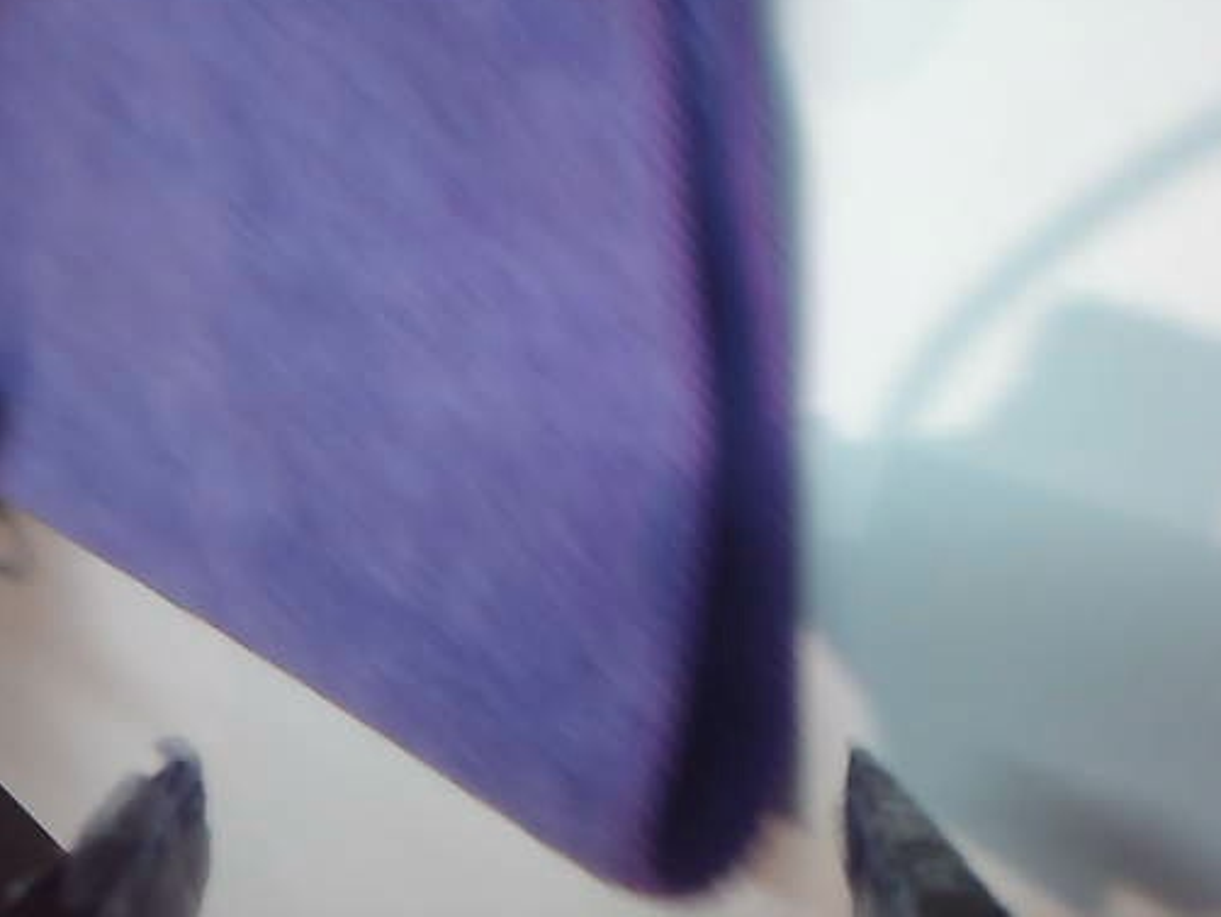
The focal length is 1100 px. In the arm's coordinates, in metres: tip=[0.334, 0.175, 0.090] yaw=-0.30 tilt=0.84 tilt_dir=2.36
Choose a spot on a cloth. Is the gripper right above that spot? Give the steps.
Cloth: at (344, 152)
Going straight down, the gripper lands at: (883, 581)
Error right in the image ≈ -0.108 m
Error up in the image ≈ 0.047 m
Image right, in the arm's axes = (cos(yaw), sin(yaw)) = (cos(-0.30), sin(-0.30)) = (0.955, -0.296)
Image up, in the arm's axes = (-sin(yaw), cos(yaw)) = (0.296, 0.955)
Move = error right × image right + error up × image up = -0.108 × (0.955, -0.296) + 0.047 × (0.296, 0.955) = (-0.089, 0.077) m
Target = tip + move = (0.334, 0.175) + (-0.089, 0.077) = (0.245, 0.252) m
Distance to move = √((-0.089)² + 0.077²) = 0.118 m
Lined up (within 0.02 m)? 0.118 ≥ 0.02, so no
